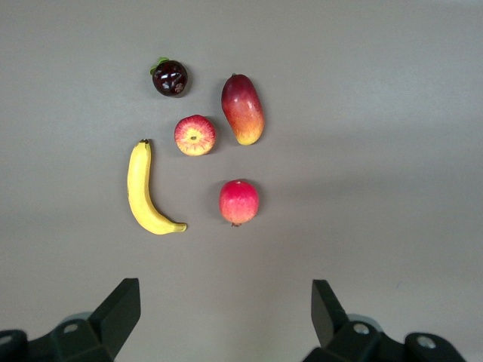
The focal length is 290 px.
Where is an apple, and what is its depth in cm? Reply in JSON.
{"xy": [195, 131], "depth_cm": 49.5}
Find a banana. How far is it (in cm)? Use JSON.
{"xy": [148, 216], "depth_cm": 54.6}
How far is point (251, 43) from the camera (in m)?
0.52
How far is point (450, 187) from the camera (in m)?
0.58
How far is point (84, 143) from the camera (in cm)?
55.5
